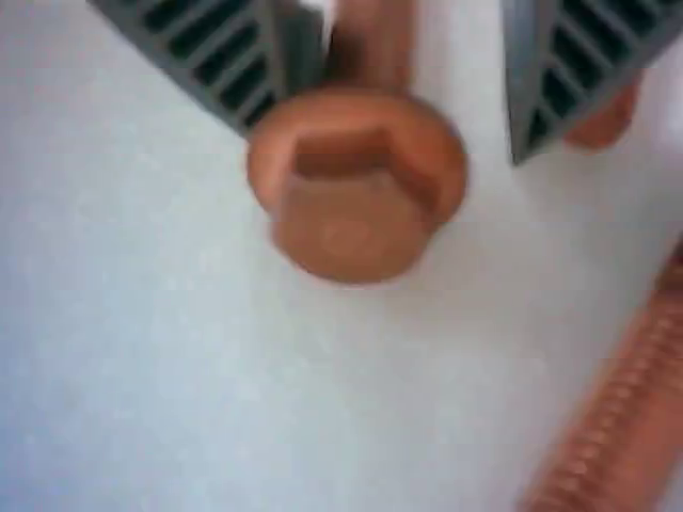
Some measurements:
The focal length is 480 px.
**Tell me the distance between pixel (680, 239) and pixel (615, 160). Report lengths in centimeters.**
They're about 2.7 cm apart.

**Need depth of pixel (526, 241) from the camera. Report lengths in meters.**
0.108 m, roughly.

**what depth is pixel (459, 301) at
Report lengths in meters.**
That's 0.119 m.

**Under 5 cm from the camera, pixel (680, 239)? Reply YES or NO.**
NO

